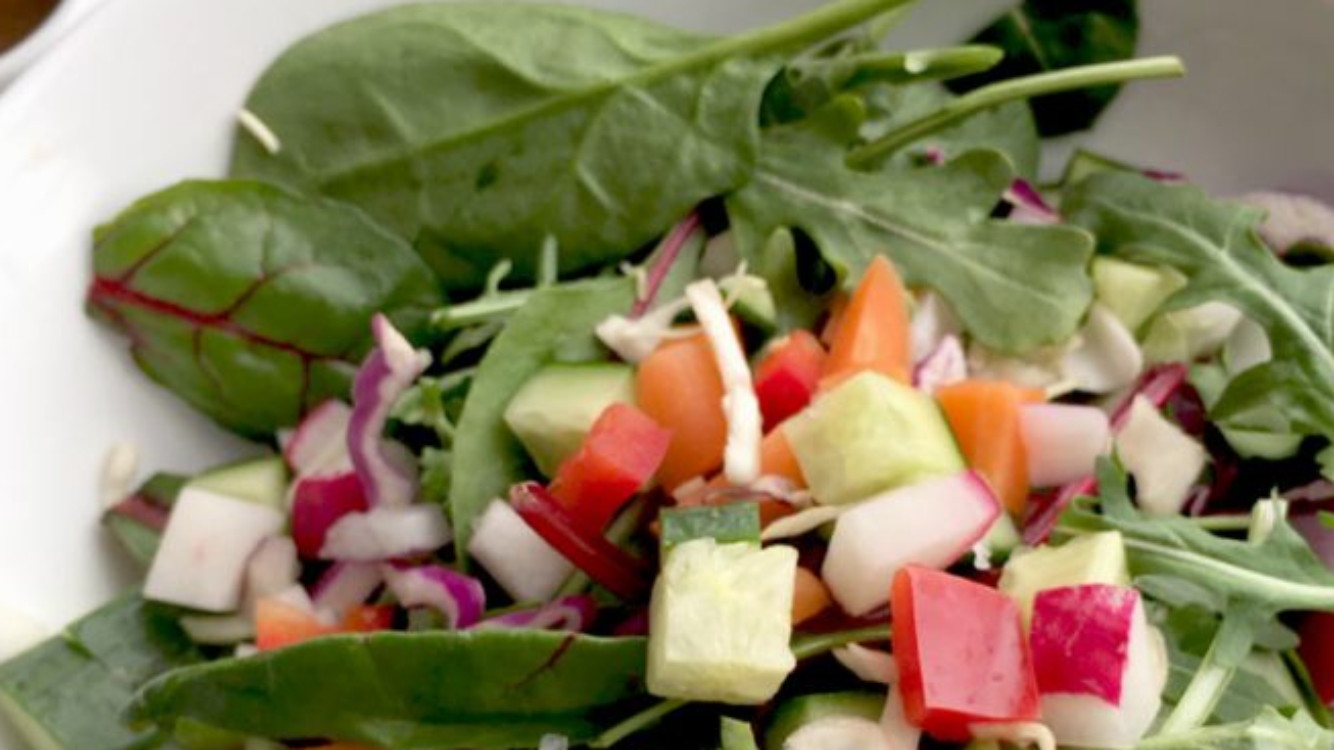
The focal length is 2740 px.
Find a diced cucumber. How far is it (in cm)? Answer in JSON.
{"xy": [90, 687], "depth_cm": 32.2}
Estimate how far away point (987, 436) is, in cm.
32.1
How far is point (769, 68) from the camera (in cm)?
33.2
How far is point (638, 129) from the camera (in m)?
0.334
